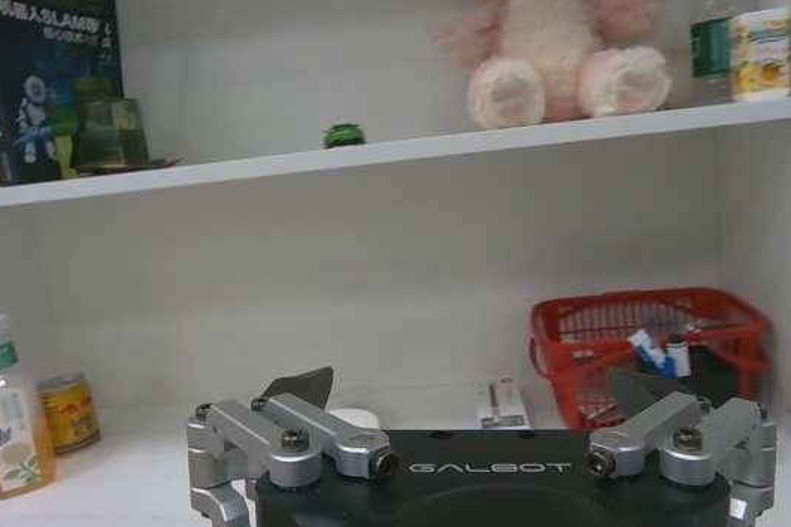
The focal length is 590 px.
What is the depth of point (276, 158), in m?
0.557
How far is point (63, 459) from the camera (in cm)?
74.0
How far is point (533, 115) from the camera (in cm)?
55.5
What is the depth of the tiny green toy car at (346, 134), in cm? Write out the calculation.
Physical span ≈ 3.8 cm
Opposite edges: (325, 137), (362, 133)
Apparent span = √((362 - 325)² + (137 - 133)²) = 37 px
Depth = focal length · physical span / apparent span = 590 · 3.8 / 37 = 60.6 cm
